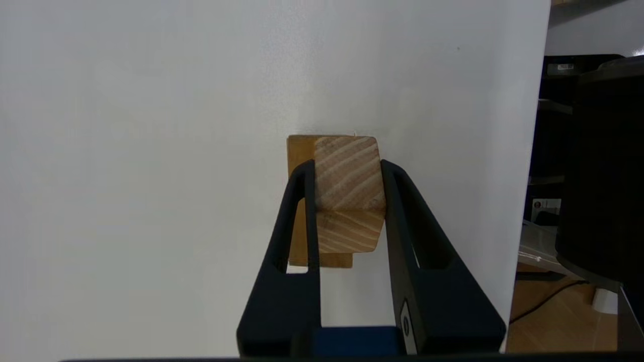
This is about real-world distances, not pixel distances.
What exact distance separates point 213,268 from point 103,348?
9.9cm

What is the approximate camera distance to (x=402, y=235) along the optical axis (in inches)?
3.56

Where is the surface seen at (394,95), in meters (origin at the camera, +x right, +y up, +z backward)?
(0.036, 0.047, -0.171)

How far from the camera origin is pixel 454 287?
0.07 meters

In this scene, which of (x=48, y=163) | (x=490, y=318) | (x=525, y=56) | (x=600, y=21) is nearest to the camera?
(x=490, y=318)

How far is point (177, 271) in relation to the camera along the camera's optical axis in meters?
0.20

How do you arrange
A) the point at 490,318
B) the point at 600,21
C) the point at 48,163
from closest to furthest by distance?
the point at 490,318, the point at 48,163, the point at 600,21

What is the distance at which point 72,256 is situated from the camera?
0.20 m

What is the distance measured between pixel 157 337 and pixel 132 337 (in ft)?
0.06

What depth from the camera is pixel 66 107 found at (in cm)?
18.0

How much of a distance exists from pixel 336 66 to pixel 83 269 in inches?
7.74

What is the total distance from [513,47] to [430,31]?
0.140ft

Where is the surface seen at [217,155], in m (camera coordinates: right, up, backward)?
(-0.061, 0.017, -0.181)

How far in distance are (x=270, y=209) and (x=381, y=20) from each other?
11.6 centimetres

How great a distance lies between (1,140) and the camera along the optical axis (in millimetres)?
186

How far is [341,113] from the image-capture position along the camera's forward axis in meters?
0.17

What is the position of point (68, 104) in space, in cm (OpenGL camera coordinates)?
(-14.4, 4.5, -17.9)

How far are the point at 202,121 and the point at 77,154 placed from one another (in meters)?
0.08

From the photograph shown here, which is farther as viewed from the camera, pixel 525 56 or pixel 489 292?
pixel 489 292

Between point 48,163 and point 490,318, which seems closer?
point 490,318

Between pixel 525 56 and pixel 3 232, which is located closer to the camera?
pixel 525 56

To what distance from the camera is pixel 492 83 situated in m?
0.17

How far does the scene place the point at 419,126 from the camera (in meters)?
0.17
